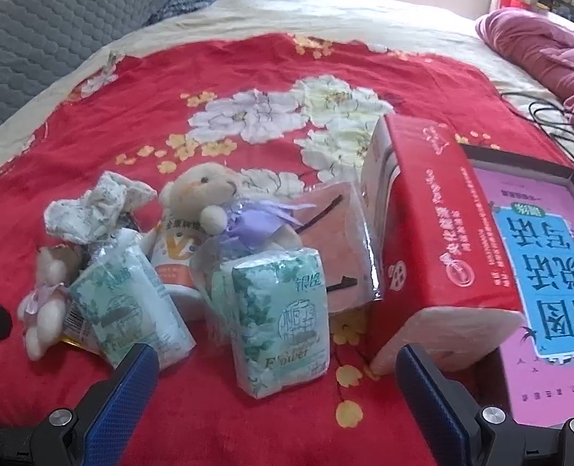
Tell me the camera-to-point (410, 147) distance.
About 22.2 cm.

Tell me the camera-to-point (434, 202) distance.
About 18.5 cm.

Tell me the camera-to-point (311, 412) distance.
About 17.1 cm.

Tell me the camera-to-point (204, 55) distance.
About 58.8 cm.

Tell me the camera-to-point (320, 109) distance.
About 43.6 cm.

